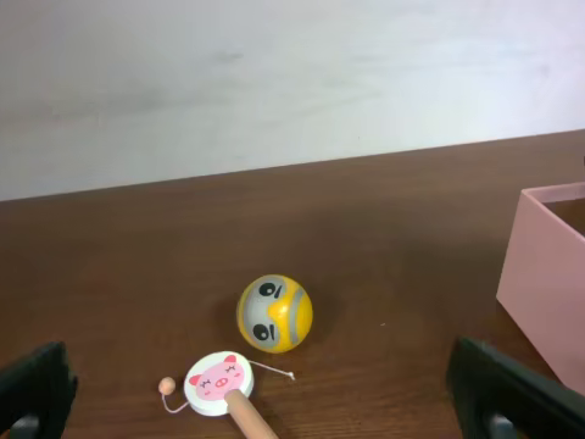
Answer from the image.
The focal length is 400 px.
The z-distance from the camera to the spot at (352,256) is 41.2 centimeters.
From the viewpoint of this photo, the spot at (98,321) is 35.7 centimeters away.
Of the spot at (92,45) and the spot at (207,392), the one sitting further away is the spot at (92,45).
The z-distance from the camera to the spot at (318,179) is 58.0 centimeters.
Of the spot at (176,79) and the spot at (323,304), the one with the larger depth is the spot at (176,79).
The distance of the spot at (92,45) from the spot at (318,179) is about 36.9 centimeters.
